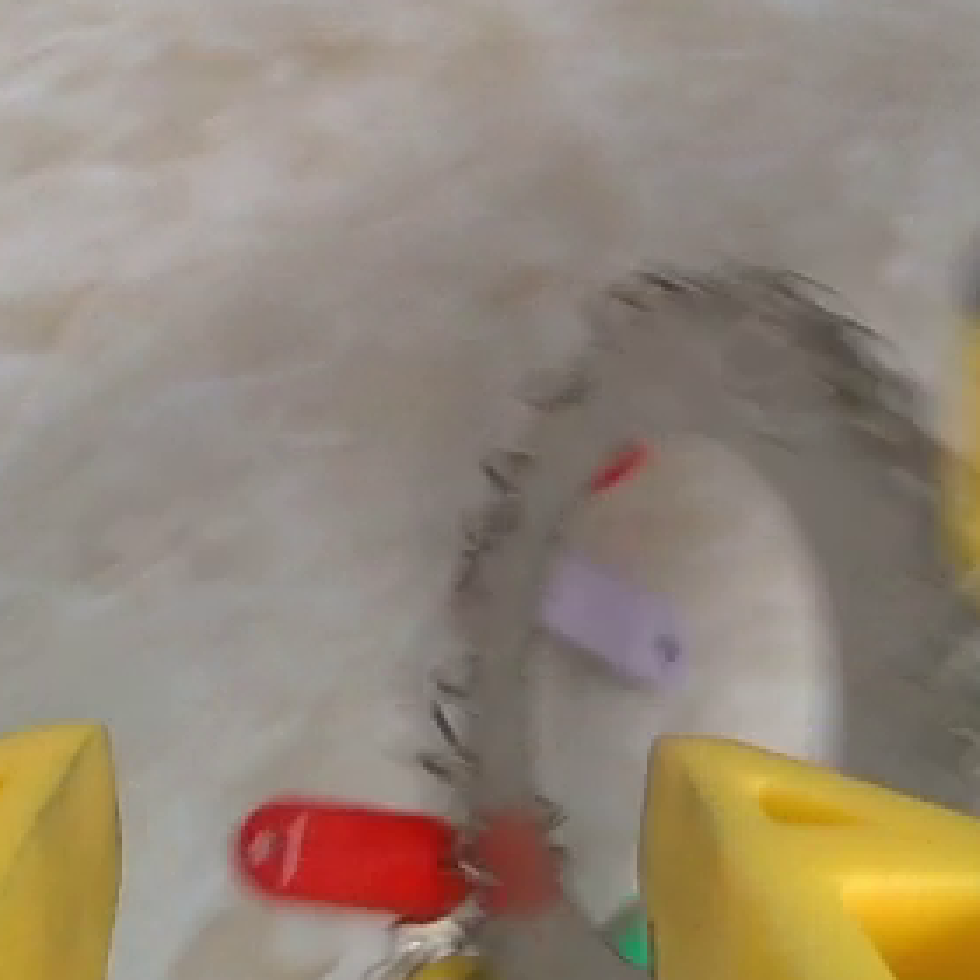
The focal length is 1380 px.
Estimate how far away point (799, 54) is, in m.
0.506
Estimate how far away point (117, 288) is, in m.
0.411
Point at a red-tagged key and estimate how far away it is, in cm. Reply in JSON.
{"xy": [306, 852], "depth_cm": 28.9}
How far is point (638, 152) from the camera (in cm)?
46.3
